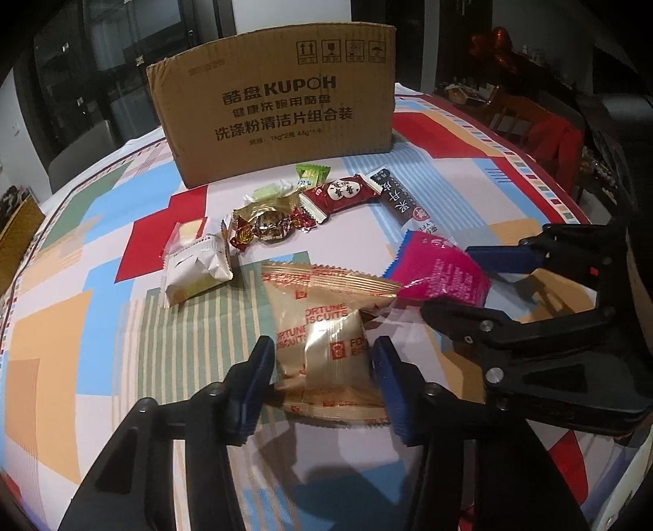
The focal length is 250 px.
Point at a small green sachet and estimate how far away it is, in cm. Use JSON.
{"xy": [312, 176], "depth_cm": 20.3}
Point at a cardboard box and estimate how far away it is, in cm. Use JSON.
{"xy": [278, 106], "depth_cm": 18.5}
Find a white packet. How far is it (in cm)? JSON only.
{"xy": [196, 266], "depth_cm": 13.9}
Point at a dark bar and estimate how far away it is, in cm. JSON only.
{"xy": [404, 204], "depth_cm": 17.3}
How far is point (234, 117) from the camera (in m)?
0.184
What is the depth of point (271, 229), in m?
0.170
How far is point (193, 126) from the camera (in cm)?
17.8
